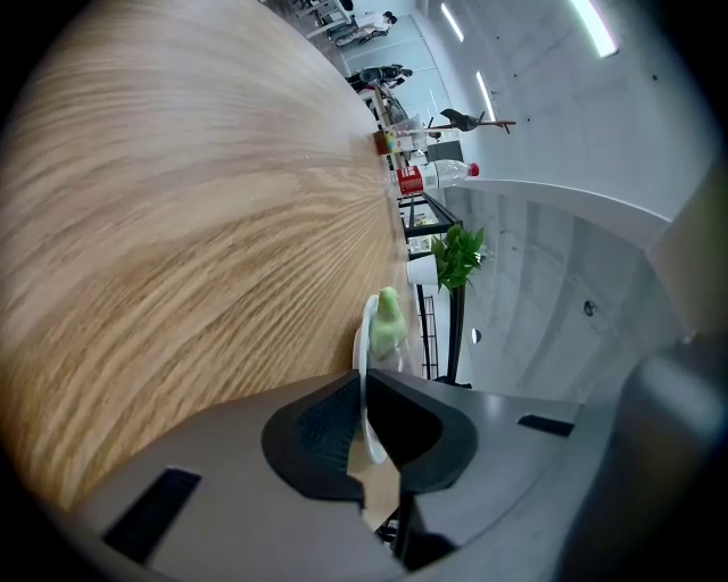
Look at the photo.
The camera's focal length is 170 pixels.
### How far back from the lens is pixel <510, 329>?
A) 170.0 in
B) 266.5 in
A

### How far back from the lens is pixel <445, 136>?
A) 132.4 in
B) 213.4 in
A

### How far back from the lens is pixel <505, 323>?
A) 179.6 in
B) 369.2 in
A

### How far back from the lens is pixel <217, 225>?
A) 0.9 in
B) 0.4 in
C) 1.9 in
C

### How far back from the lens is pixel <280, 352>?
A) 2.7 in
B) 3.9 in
A

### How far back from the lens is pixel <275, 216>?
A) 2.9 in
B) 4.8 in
A

